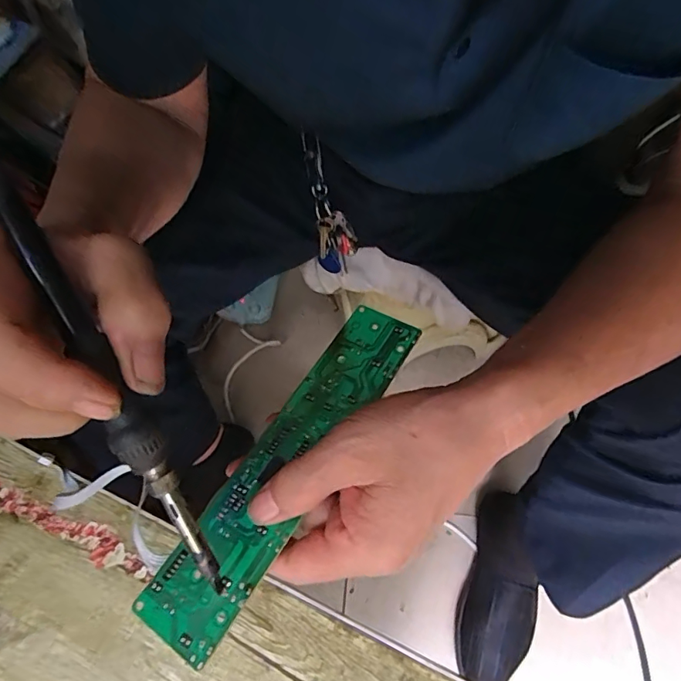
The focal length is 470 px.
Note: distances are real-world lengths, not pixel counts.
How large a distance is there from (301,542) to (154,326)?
123 mm

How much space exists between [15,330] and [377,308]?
572mm

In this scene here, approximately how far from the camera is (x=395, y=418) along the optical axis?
0.220 metres

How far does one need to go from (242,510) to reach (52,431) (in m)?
0.102

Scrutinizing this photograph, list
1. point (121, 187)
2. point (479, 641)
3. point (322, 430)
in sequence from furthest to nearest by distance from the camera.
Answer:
1. point (479, 641)
2. point (121, 187)
3. point (322, 430)

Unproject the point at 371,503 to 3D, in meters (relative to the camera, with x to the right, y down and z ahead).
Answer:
(0.014, 0.074, 0.214)

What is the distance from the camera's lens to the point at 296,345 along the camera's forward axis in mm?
929

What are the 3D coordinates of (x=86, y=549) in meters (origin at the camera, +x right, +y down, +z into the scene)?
(-0.167, 0.138, 0.312)

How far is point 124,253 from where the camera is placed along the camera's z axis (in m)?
0.199

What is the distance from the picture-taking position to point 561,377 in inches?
9.31

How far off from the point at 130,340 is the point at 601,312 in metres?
0.251

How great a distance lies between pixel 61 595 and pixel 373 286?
47.7 centimetres

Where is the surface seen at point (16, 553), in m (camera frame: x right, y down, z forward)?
(-0.214, 0.141, 0.313)

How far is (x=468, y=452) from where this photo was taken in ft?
0.733

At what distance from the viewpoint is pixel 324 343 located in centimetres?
93.8

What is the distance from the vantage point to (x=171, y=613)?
22.2 centimetres

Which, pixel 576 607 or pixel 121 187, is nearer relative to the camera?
pixel 121 187

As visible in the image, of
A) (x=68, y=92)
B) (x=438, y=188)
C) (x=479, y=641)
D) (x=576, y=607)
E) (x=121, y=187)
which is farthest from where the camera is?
(x=68, y=92)

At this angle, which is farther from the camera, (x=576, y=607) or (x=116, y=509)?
(x=576, y=607)

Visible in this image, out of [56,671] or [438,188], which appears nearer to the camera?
[56,671]

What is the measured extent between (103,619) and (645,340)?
35.9 centimetres

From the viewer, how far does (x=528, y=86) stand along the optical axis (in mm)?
269

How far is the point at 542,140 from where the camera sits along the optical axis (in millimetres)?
309
